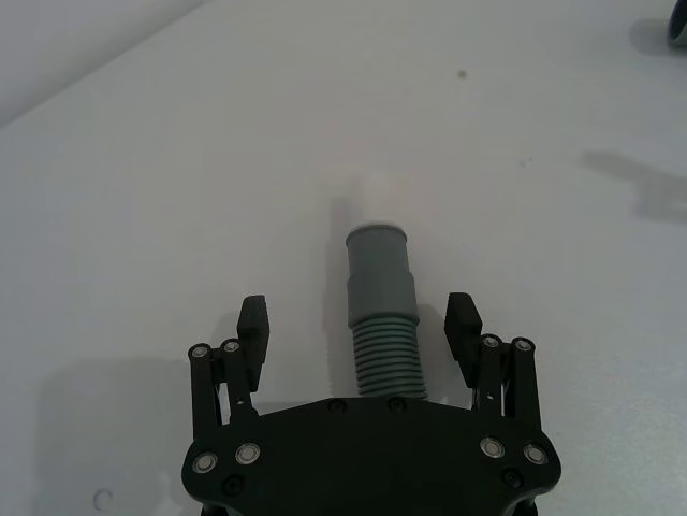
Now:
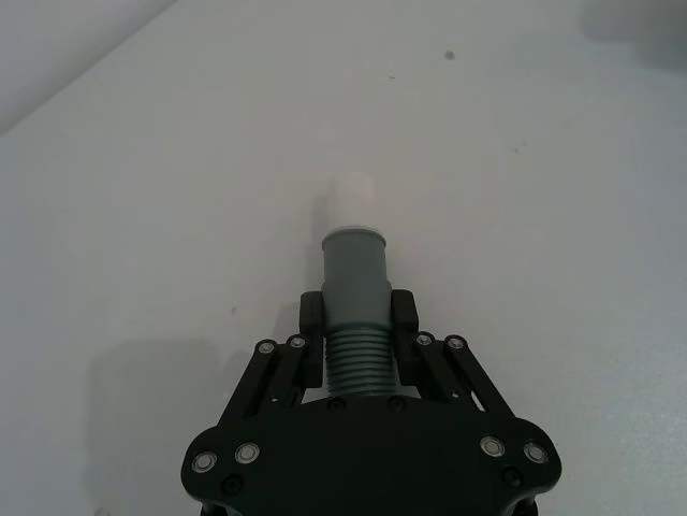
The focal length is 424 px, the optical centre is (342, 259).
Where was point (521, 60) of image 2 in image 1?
[524, 93]
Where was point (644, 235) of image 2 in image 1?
[633, 251]
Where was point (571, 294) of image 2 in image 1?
[568, 300]
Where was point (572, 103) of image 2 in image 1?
[570, 133]
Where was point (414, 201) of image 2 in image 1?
[428, 213]
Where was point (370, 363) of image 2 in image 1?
[396, 348]
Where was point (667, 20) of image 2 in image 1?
[652, 66]
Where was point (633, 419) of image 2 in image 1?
[623, 412]
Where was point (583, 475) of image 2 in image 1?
[578, 460]
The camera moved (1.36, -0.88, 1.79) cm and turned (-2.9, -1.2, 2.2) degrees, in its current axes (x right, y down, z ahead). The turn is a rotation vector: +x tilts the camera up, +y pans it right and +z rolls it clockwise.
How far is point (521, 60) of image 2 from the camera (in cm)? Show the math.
Same point in image 1: (524, 93)
Lens distortion: small
Without the rotation = (524, 93) rotated by (2.9, 1.2, -2.2) degrees = (532, 59)
Disparity in x = 532 - 521 = 11 px
Pixels from centre = 532 - 342 = 190 px
Depth = (focal length * move right - pixels from centre * move ahead) / disparity = (424 * 1.36 - 190 * 1.79) / 11 = (576.64 - 340.1) / 11 = 236.54 / 11 = 21.5 cm
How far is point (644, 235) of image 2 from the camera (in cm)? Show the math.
Same point in image 1: (633, 251)
Lens distortion: small
Without the rotation = (633, 251) rotated by (2.9, 1.2, -2.2) degrees = (646, 218)
Disparity in y = 218 - 235 = -17 px
Pixels from centre = 218 - 259 = -41 px
Depth = (focal length * move down - pixels from centre * move ahead) / disparity = (424 * (-0.88) - (-41) * 1.79) / (-17) = (-373.12 - (-73.39)) / (-17) = -299.73 / (-17) = 17.6 cm
